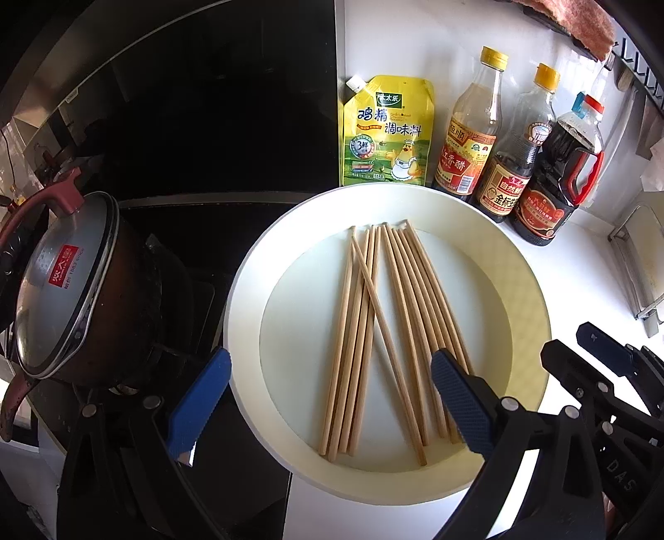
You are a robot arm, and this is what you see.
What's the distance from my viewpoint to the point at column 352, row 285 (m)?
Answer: 0.25
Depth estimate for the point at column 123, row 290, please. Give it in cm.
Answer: 15
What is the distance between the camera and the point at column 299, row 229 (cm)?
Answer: 25
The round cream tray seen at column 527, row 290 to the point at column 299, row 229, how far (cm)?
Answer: 25
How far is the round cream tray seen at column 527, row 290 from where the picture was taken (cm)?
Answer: 20
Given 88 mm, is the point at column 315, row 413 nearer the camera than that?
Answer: No.
